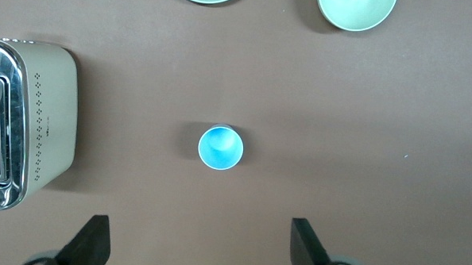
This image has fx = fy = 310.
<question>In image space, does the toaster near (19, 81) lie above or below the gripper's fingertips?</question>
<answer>In the picture, the toaster near (19, 81) is above the gripper's fingertips.</answer>
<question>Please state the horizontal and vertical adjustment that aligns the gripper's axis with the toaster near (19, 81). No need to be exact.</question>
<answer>Move 27 centimeters to the left and 9 centimeters up to align with the toaster near (19, 81).</answer>
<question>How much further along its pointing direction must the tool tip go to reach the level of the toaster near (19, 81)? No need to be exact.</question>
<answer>26 centimeters more.</answer>
